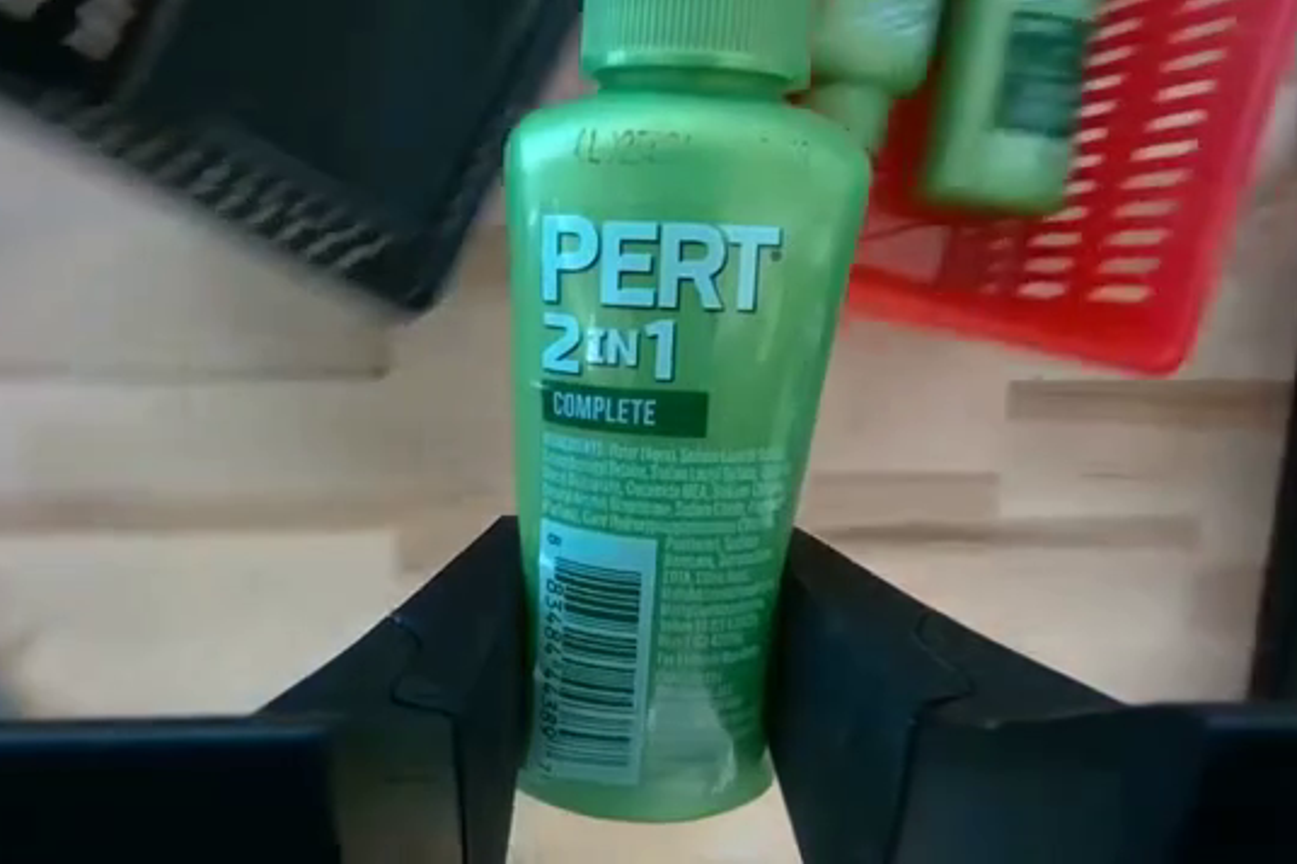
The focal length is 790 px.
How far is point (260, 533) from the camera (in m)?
0.23
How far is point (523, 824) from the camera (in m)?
0.25
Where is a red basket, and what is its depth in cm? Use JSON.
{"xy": [1160, 211], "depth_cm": 18.7}
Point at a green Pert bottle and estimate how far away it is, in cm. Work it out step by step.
Position in the image: (678, 407)
Opposite edges: (514, 407), (816, 407)
Apparent span = 816 - 514 = 302 px
Physical span ≈ 3.0 cm
Distance = focal length × physical span / apparent span = 790 × 3.0 / 302 = 7.8 cm
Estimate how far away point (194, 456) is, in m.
0.22
